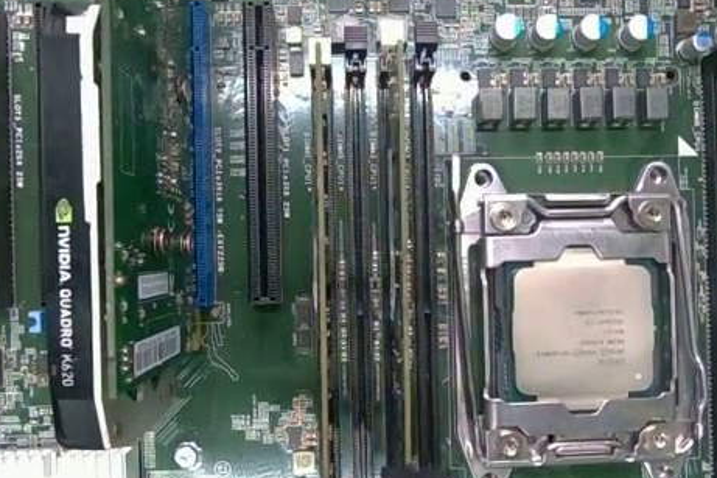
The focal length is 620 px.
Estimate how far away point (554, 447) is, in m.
0.188
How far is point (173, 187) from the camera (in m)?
0.157
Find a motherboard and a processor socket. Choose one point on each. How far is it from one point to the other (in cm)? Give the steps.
Motherboard: pixel (241, 455), depth ≈ 18.9 cm
Processor socket: pixel (582, 329), depth ≈ 18.6 cm
Difference across the image ≈ 11.1 cm
Depth difference = 18.9 - 18.6 = 0.3 cm
Total distance = sqrt(difference across the image^2 + depth difference^2) = sqrt(11.1^2 + 0.3^2) = 11.1 cm
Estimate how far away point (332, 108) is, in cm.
18.8
